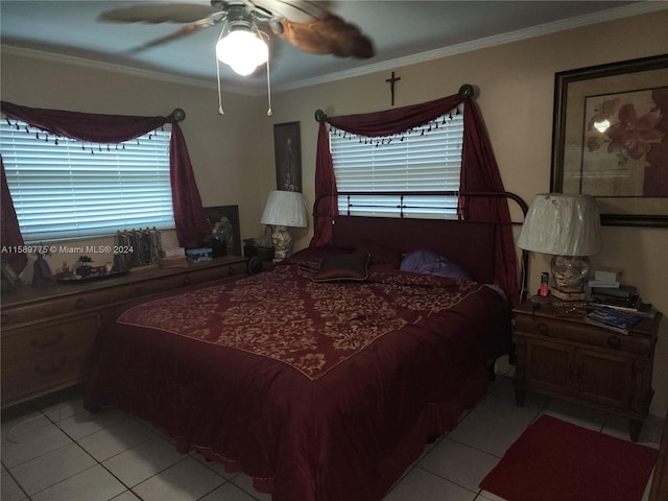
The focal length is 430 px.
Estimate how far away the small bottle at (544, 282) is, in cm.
288.1
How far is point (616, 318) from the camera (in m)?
2.410
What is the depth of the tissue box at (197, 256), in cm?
396.1
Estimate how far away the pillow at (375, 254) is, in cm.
361.5
